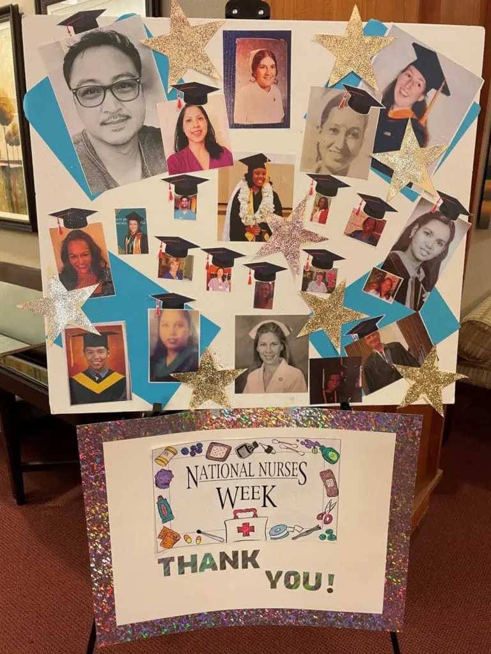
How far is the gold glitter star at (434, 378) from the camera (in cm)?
91.3
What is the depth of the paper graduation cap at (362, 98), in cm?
80.6
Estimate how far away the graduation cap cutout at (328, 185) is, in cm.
83.2
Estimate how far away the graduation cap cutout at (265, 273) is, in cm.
86.1
